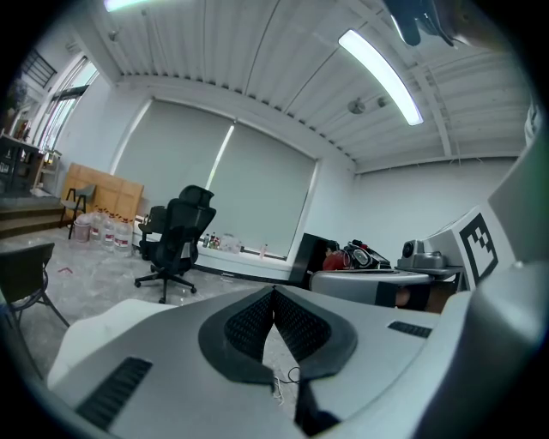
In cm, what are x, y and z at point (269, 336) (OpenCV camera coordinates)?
(-2.3, 117.1, 106.4)

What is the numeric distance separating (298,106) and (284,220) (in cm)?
205.3

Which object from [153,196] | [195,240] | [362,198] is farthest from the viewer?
[362,198]

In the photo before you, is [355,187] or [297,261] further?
[355,187]

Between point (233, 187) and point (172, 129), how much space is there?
5.056 feet

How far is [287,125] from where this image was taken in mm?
2071

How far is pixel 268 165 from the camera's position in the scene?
7.505 feet

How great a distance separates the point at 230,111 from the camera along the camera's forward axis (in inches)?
70.94

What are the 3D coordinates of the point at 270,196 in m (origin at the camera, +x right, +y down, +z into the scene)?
(-0.028, -0.448, 2.357)

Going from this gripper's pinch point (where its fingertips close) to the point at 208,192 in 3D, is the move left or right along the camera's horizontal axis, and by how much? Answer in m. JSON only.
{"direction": "left", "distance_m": 0.603}

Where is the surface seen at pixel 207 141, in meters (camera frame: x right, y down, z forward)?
(-1.114, -1.380, 1.896)

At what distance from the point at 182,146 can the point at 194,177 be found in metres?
0.603

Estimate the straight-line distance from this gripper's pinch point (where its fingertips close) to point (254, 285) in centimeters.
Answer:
219.6

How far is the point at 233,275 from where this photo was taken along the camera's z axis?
204.0cm

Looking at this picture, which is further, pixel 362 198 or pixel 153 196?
pixel 362 198

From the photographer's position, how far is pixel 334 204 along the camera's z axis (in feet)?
8.513

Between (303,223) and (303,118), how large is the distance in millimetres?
1976

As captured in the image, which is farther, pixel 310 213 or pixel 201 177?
pixel 310 213

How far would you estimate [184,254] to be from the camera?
1.088 meters

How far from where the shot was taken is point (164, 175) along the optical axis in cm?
170.4

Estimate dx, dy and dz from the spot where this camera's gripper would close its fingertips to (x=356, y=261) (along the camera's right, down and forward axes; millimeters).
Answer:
(753, 316, 920)

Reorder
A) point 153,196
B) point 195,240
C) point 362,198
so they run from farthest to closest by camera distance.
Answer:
point 362,198, point 153,196, point 195,240

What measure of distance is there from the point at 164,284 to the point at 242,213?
1.538m

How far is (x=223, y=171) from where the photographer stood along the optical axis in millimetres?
2049

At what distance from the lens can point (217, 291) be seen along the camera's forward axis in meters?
1.542

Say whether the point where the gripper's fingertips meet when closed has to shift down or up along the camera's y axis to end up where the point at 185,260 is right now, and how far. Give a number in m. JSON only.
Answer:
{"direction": "down", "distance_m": 0.334}

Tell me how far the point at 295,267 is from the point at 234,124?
9.107 ft
